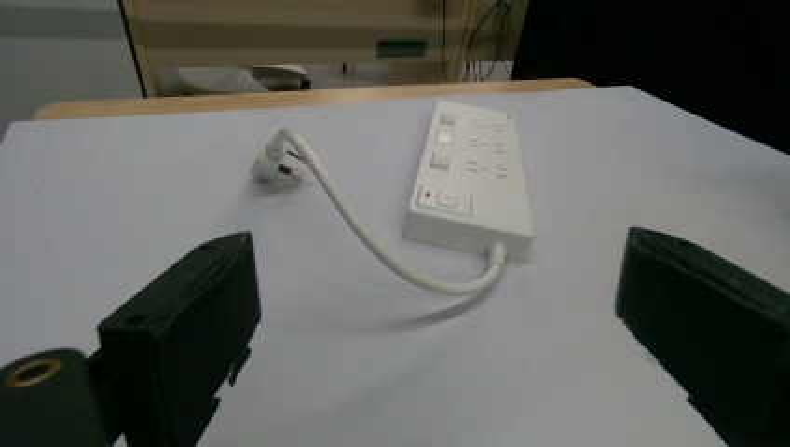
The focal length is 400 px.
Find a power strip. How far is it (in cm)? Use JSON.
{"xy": [470, 213], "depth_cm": 27.2}
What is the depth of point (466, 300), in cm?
24.1
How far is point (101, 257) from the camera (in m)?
0.231
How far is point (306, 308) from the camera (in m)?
0.220
